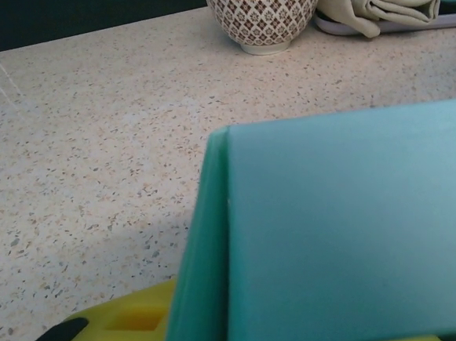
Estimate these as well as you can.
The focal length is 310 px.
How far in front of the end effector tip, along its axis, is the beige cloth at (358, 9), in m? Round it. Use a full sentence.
Along where the gripper points, the separation between its tips and the beige cloth at (358, 9) is 0.25 m.
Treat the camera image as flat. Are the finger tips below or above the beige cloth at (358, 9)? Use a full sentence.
In the camera image, the finger tips are below the beige cloth at (358, 9).
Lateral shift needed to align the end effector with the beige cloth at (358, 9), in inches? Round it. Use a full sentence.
Centering the tool tip on the beige cloth at (358, 9) calls for a sideways translation of 4 in right.
